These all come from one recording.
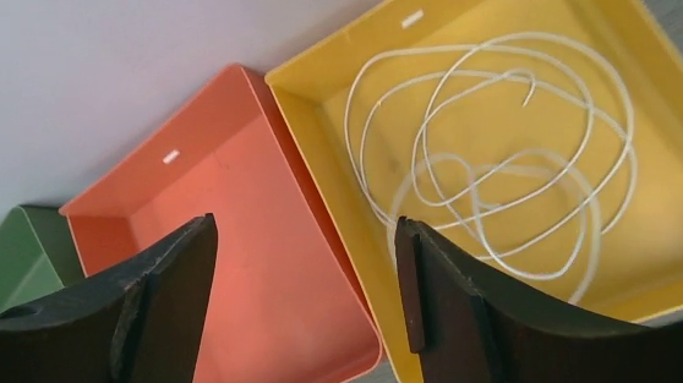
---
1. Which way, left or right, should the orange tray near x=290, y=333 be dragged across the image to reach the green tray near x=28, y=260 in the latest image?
left
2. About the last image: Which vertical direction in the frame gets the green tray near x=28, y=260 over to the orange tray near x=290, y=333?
down
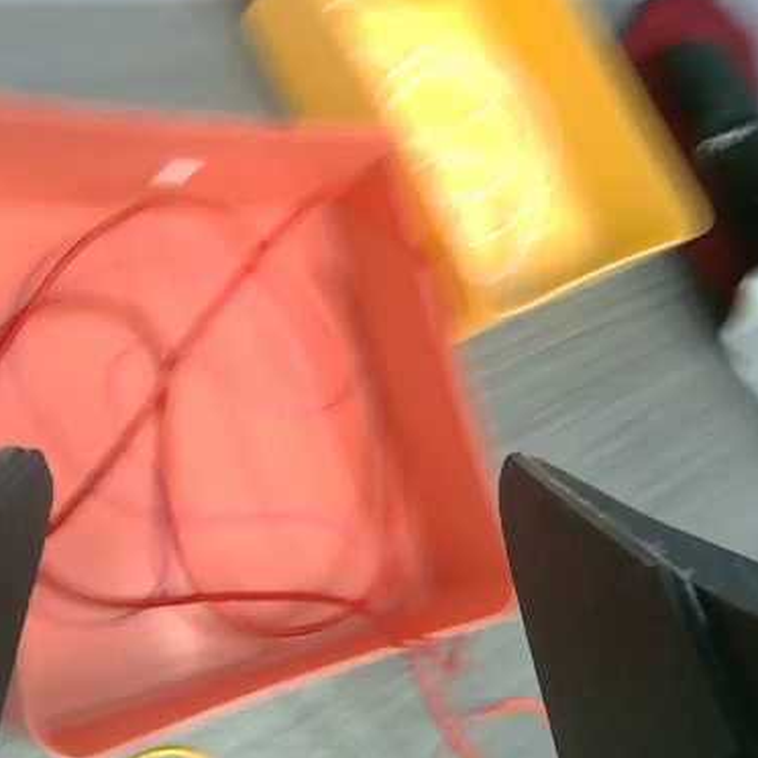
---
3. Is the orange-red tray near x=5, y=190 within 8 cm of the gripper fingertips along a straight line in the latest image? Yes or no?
no
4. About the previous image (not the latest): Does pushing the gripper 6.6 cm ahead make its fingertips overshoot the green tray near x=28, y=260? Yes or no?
no
